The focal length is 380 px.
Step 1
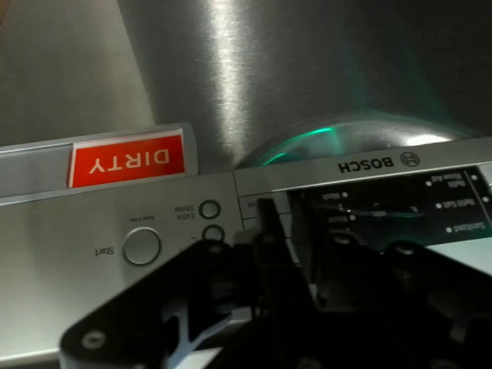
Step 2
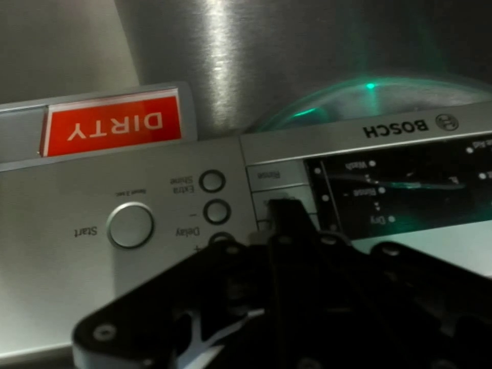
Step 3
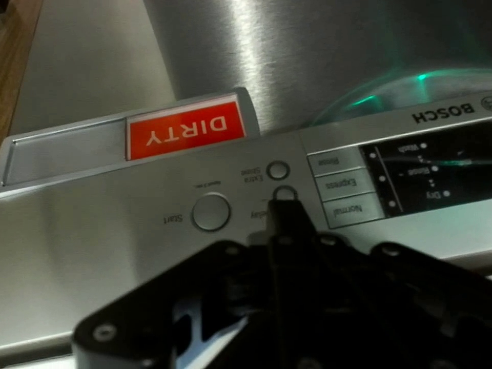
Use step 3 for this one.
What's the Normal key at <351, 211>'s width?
1.4 cm
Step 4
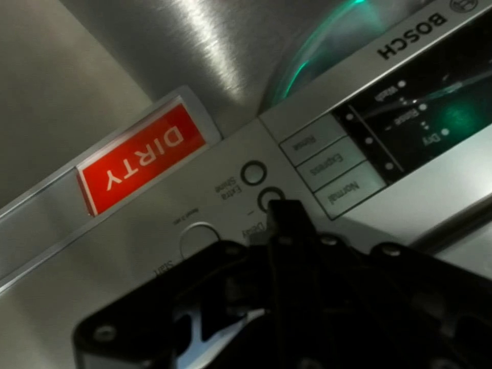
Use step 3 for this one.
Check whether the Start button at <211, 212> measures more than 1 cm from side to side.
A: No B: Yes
B
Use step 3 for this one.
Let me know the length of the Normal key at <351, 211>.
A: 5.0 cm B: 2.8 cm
B
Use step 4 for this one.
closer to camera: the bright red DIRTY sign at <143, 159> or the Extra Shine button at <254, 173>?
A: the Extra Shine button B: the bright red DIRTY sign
A
